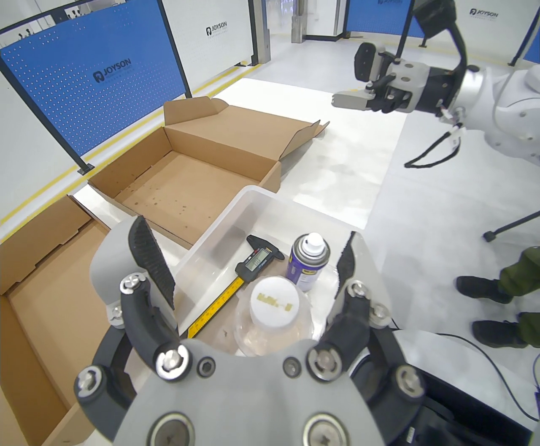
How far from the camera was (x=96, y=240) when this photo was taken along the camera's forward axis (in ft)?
1.240

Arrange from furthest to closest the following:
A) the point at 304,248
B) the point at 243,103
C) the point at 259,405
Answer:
the point at 243,103 > the point at 304,248 > the point at 259,405

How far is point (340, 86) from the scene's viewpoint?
2395 mm

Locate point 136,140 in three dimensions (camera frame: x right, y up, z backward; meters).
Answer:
(-1.256, 0.894, -2.084)

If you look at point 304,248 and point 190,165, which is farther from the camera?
point 190,165

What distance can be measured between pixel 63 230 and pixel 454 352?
1029 mm

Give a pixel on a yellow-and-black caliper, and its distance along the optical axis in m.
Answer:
(252,265), 0.310 m

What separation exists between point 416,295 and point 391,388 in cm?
119.5

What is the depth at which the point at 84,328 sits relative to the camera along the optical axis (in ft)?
0.944

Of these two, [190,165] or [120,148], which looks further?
[120,148]

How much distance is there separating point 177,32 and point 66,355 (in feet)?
9.793

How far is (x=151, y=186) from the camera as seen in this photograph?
1.487 ft

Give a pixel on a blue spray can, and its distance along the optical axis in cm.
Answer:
(308, 262), 22.1 cm

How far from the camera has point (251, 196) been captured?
302 millimetres

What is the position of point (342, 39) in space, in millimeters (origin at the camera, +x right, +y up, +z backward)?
(1627, 3471, -3554)

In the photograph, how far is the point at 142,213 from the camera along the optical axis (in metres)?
0.409

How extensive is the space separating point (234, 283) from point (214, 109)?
0.526 m

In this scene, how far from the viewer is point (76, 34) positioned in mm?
1393

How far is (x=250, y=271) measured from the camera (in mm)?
305

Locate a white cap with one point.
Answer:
[271, 302]
